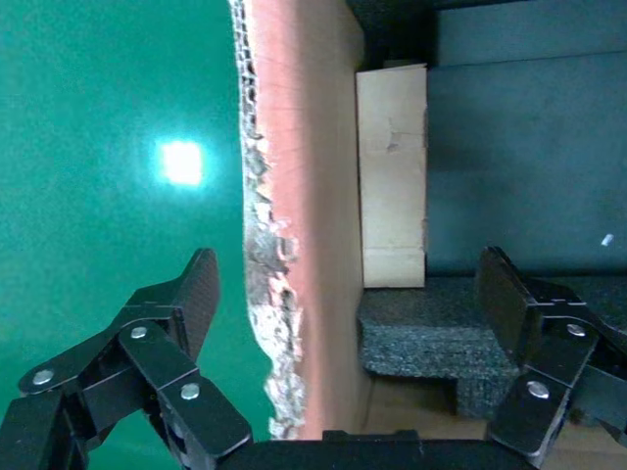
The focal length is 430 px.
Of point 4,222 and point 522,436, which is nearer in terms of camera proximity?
point 522,436

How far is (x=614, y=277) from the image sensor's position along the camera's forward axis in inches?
13.31

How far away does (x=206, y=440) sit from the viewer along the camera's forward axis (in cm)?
7.9

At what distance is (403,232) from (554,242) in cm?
13.0

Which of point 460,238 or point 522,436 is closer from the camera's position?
point 522,436

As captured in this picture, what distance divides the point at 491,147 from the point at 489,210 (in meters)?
0.053

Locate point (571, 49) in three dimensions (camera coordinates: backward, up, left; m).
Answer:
(-0.317, 0.139, -0.193)

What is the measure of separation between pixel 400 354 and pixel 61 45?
416 mm

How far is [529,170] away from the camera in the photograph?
1.159ft

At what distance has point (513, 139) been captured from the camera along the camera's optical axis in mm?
350

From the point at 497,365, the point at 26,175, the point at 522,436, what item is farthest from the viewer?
the point at 26,175

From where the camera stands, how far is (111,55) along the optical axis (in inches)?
15.37

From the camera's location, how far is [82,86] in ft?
1.327

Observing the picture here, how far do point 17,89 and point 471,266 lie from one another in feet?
1.551

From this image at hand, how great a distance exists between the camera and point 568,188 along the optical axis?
0.349 m

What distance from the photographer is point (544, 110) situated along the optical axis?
338mm

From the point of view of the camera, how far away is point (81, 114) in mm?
411

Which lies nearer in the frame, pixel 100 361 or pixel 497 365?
pixel 100 361

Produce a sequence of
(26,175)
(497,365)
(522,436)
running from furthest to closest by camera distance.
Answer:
(26,175) > (497,365) > (522,436)

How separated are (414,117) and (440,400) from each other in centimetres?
23.5

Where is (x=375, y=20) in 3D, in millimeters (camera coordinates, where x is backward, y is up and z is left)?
(-335, 169, -49)

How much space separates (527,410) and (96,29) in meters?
0.448

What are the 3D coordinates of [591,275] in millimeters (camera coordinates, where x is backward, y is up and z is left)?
(-356, -34, -234)
